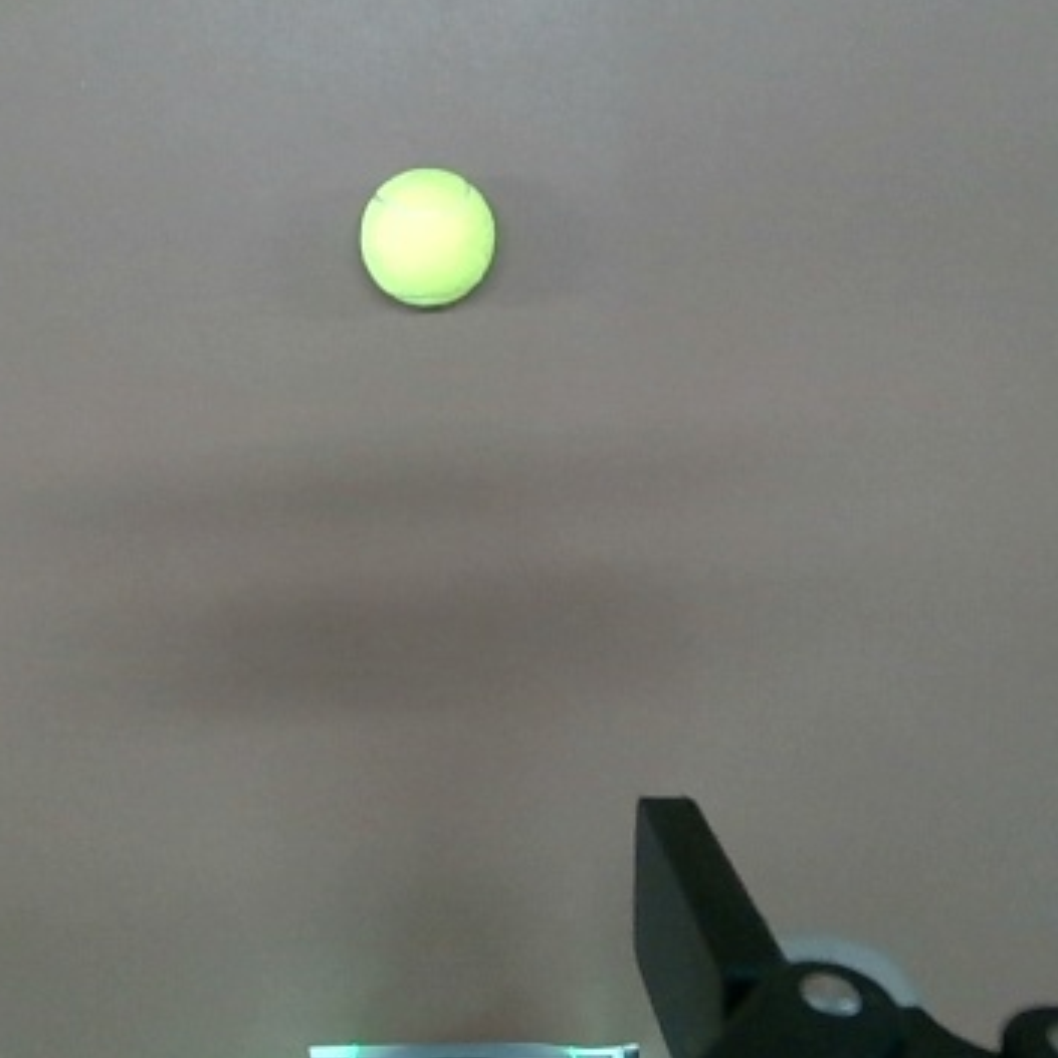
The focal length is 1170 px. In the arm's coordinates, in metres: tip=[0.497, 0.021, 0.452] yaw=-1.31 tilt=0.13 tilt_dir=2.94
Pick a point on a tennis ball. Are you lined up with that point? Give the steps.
Tennis ball: at (429, 236)
Where the gripper would land: (397, 321)
Error right in the picture: about 0.017 m
Error up in the picture: about 0.046 m
Picture right, in the arm's axes = (cos(yaw), sin(yaw)) = (cos(-1.31), sin(-1.31)) = (0.258, -0.966)
Picture up, in the arm's axes = (-sin(yaw), cos(yaw)) = (0.966, 0.258)
Move = error right * picture right + error up * picture up = 0.017 * (0.258, -0.966) + 0.046 * (0.966, 0.258) = (0.049, -0.005) m
Target = tip + move = (0.497, 0.021) + (0.049, -0.005) = (0.546, 0.016) m
Distance to move = sqrt(0.049^2 + (-0.005)^2) = 0.049 m
Lined up (within 0.02 m)? 0.049 >= 0.02, so no
